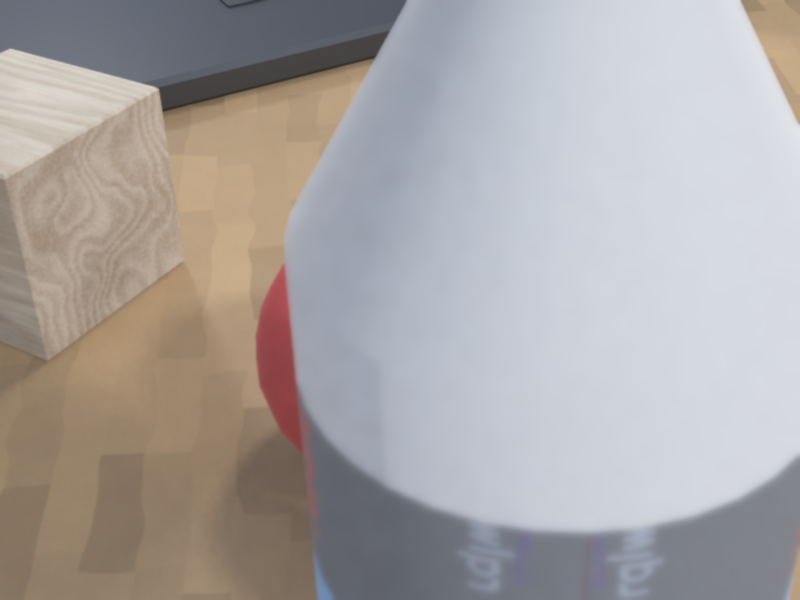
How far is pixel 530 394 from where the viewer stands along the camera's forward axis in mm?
119

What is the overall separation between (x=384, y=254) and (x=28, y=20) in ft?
1.260

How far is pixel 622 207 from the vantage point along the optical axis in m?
0.117

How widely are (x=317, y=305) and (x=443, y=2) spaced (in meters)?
0.033

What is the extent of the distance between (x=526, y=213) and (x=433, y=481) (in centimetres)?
3.0

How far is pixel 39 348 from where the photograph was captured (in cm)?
31.7

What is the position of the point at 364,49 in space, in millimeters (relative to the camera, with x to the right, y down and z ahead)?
(-13, -89, 456)

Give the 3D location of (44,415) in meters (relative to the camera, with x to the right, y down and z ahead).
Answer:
(-0.084, 0.027, 0.301)

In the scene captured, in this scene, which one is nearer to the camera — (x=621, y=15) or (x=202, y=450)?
(x=621, y=15)

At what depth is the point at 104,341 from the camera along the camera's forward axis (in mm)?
325

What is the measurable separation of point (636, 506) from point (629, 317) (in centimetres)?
2.1

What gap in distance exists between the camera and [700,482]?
0.127 m

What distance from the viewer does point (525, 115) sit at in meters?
0.117

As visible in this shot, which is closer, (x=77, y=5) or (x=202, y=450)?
(x=202, y=450)

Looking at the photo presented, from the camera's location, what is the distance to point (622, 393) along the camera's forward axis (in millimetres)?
118

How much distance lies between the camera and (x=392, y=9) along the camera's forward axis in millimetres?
468

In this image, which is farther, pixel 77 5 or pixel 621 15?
pixel 77 5

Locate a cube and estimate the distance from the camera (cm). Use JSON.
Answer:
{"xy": [78, 199], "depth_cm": 31.1}
